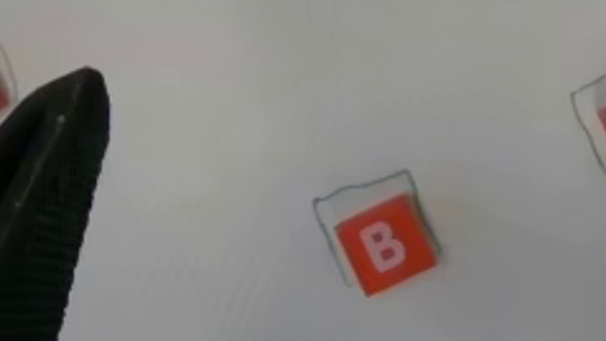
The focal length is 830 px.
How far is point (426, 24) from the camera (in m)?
0.32
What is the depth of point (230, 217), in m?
0.33
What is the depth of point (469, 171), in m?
0.32
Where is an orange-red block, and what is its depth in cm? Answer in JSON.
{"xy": [388, 245], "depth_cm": 30.8}
